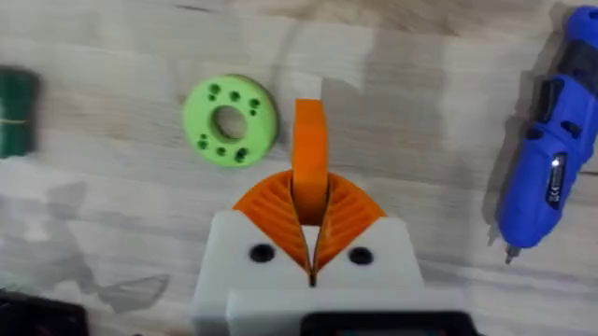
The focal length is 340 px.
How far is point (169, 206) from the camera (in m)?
0.39
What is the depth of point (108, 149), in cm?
37.1
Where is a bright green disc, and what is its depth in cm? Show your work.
Position in the image: (229, 90)
Edges: (183, 120), (277, 120)
Span in pixels = 277 - 183 = 94 px
True span ≈ 9.0 cm
Depth = focal length · true span / span in pixels = 340 · 9.0 / 94 = 32.6 cm
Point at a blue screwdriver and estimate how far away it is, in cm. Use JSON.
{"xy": [557, 145], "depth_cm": 27.7}
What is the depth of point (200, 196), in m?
0.38
